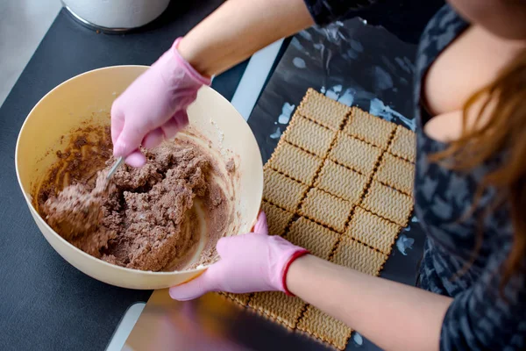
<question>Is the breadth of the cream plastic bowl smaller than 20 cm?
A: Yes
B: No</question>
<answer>B</answer>
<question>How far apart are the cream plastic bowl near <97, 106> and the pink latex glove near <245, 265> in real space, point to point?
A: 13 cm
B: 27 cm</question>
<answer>B</answer>
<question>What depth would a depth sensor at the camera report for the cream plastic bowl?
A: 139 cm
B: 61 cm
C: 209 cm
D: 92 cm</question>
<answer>D</answer>
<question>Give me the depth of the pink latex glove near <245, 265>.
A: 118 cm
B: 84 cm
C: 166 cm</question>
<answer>B</answer>
